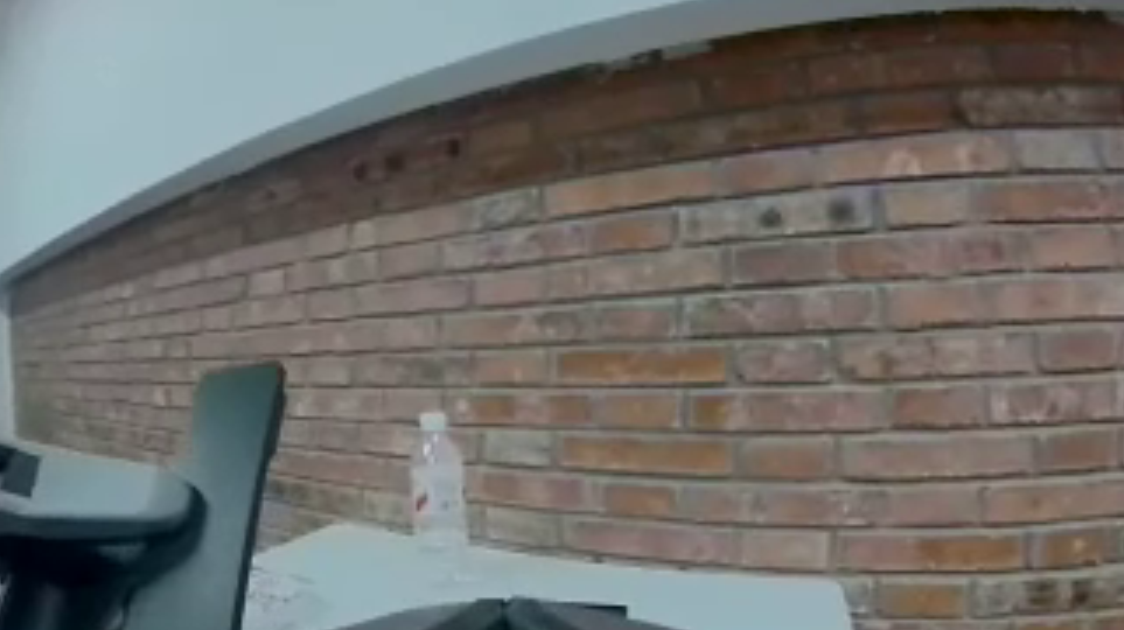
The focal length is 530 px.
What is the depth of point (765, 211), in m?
0.609
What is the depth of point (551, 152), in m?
0.738
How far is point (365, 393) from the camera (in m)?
0.901
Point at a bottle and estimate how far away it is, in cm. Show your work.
Pixel: (435, 481)
Edge pixels: (437, 414), (437, 554)
Span in the image = 554 - 414 = 140 px
Actual span ≈ 17.9 cm
Depth = focal length × actual span / span in the image = 530 × 17.9 / 140 = 67.8 cm
